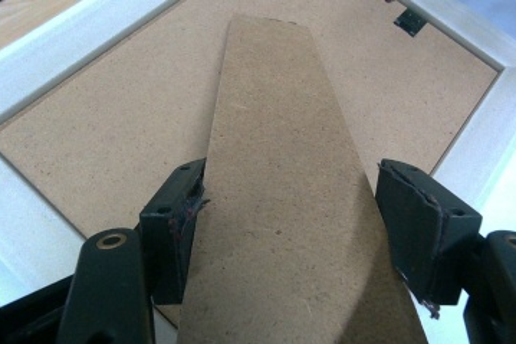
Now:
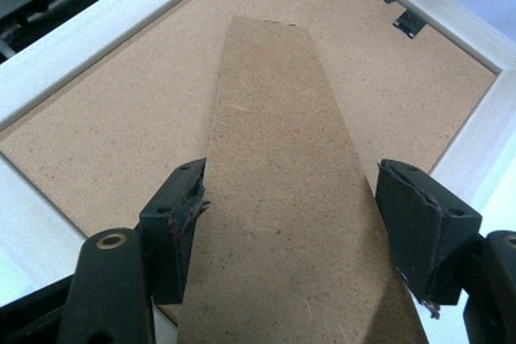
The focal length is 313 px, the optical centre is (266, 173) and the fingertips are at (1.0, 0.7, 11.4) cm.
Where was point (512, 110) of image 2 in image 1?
out of view
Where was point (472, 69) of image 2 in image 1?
[474, 67]
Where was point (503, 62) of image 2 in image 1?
[506, 59]
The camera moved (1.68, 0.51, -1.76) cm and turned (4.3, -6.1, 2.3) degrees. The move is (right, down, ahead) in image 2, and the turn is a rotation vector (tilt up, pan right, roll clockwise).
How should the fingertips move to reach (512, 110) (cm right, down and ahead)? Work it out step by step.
Match in image 1: out of view, so can't triangulate
Depth ≈ 18.6 cm
Right of the camera ≈ 14.8 cm
Down from the camera ≈ -3.8 cm
From the fingertips = (right, down, depth) - fingertips = (14.8, -3.8, 18.6) - (1.0, 0.7, 11.4) = (13.8, -4.5, 7.2) cm
Between the fingers? no
